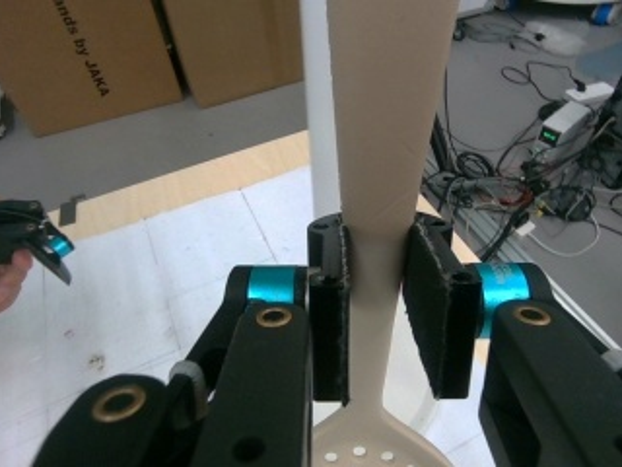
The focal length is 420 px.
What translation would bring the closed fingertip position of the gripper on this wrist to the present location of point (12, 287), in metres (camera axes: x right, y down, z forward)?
(-0.253, 0.036, 0.237)

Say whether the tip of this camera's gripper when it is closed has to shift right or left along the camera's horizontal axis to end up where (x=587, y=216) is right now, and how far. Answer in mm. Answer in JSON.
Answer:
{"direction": "right", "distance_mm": 888}

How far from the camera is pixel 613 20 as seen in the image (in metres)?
2.171

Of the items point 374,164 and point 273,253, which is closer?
point 374,164

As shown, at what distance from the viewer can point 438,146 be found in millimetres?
1408

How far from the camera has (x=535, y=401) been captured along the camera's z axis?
5.3cm

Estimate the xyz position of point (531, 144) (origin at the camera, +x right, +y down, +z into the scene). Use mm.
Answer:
(849, -341, 1579)

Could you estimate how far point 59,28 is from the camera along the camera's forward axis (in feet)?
5.114

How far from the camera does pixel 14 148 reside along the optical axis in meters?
1.808

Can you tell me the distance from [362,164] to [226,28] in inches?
72.60

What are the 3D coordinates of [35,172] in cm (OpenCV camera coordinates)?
(-107.5, -24.1, 169.9)

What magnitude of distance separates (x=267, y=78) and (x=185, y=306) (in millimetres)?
1660

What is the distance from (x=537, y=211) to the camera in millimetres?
1340

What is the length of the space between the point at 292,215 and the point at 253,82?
1543mm

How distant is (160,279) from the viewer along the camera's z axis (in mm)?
488

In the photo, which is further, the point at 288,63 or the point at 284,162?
the point at 288,63

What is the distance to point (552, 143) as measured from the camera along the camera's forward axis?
1404 millimetres

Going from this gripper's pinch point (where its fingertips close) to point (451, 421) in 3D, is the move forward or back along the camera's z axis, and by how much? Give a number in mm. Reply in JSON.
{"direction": "forward", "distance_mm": 250}

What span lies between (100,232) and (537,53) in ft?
7.189

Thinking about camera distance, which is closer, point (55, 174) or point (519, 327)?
point (519, 327)

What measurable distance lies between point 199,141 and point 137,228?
1290 mm

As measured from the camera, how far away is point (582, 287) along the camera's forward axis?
1.172m

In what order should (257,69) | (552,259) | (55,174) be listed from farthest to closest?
1. (257,69)
2. (55,174)
3. (552,259)

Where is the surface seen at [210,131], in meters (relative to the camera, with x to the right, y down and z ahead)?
(-0.416, -0.428, 1.789)

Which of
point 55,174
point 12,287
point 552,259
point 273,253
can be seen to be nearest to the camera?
point 12,287

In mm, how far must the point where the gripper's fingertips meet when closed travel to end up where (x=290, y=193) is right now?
459

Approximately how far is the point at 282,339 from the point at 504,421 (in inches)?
1.56
